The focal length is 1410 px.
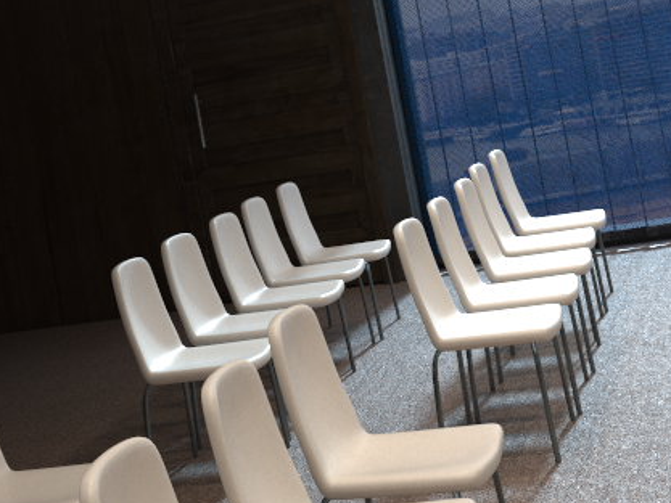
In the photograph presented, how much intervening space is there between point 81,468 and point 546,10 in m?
5.70

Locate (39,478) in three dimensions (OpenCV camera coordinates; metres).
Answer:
(-0.92, 0.69, 4.49)

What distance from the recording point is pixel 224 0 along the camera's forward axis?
9590 mm

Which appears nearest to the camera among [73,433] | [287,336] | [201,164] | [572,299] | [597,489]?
[287,336]

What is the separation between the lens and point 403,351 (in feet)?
24.8

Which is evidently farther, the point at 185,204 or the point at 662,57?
the point at 185,204

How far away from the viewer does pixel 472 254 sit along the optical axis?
9.68m

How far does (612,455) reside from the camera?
17.4ft

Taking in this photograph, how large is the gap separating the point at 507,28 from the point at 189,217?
2.56m

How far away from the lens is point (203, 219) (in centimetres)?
991

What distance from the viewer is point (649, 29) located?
9.13m

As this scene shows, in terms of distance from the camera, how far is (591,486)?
5009mm

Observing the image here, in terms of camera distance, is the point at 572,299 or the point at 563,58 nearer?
the point at 572,299

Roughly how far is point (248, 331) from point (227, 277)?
0.69 m

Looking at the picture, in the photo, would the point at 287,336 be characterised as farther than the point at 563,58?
No

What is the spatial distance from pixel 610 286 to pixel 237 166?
2.88 metres

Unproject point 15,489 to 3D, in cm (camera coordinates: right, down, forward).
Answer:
(-98, 71, 445)

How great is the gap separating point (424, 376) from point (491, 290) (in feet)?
2.76

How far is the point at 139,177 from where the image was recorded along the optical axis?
9.94 meters

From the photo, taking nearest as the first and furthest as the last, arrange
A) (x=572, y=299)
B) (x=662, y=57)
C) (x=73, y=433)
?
(x=572, y=299), (x=73, y=433), (x=662, y=57)

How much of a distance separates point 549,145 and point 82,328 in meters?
3.47

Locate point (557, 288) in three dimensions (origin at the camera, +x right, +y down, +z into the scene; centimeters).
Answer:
(93, 14, 607)

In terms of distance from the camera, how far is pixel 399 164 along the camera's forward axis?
9.49 meters
